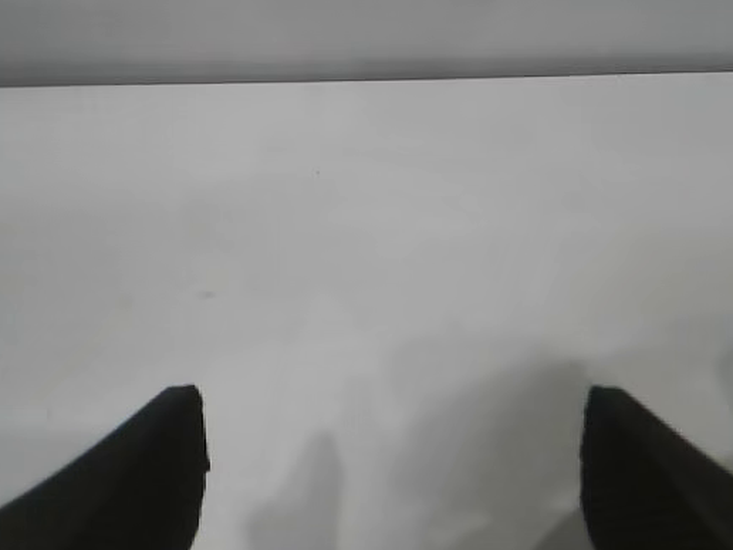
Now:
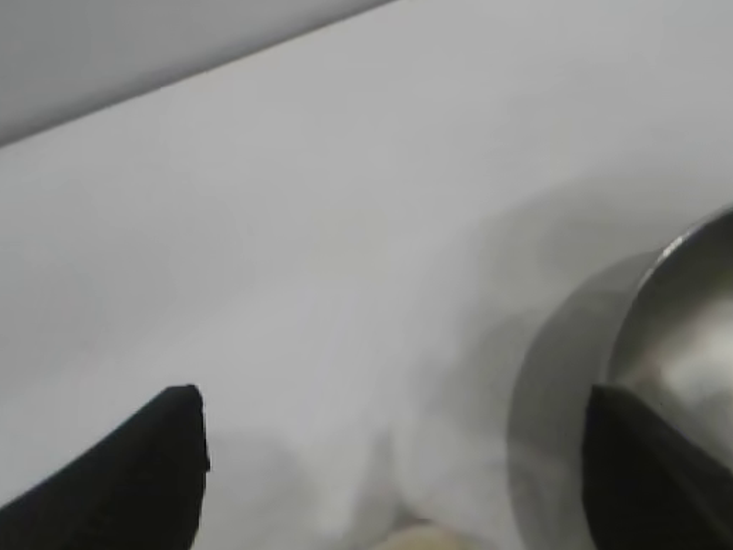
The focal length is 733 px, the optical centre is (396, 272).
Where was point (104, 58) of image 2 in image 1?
[82, 52]
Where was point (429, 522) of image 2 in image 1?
out of view
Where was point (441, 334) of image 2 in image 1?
[400, 524]
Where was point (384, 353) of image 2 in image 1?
[323, 531]
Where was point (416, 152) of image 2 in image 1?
[425, 282]
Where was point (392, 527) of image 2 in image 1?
out of view
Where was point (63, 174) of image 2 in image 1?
out of view
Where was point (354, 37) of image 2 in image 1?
[387, 127]
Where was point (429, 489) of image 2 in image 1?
out of view
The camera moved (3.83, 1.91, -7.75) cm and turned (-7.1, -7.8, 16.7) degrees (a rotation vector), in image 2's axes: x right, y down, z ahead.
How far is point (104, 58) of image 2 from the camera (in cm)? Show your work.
Match in image 1: (82, 52)
Lens distortion: small
Without the rotation = (82, 52) rotated by (7.1, 7.8, -16.7) degrees = (123, 50)
Shift in x = 123 - 104 = 19 px
Pixels from centre = 123 - 396 = -273 px
Depth = (focal length · move right - pixels from centre · move ahead) / shift = (733 · 3.83 - (-273) · (-7.75)) / 19 = (2807.39 - 2115.75) / 19 = 691.64 / 19 = 36.4 cm
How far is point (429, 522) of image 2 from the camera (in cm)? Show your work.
Match in image 1: out of view, so can't triangulate
Depth by eye ≈ 32.0 cm
